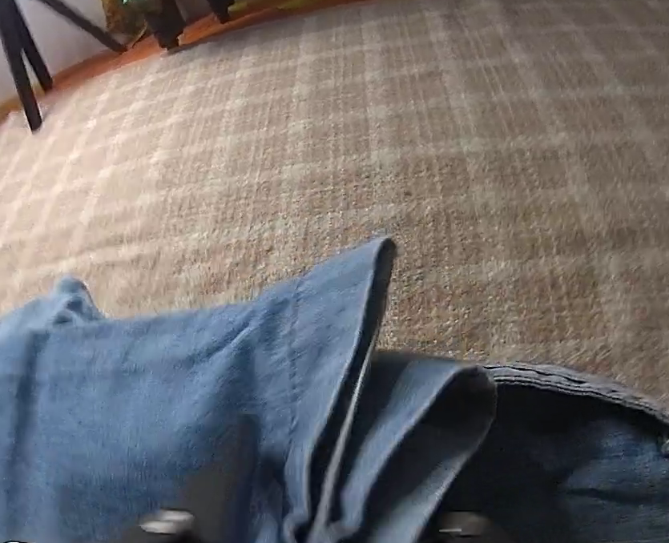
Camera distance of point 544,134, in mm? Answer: The depth is 231 mm.
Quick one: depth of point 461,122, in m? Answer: Its depth is about 0.250 m.
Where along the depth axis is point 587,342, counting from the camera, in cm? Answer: It's roughly 16.5 cm from the lens.
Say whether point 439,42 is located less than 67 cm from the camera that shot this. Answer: yep
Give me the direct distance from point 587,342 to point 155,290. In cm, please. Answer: roughly 19.6 cm
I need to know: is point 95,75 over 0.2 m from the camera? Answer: yep
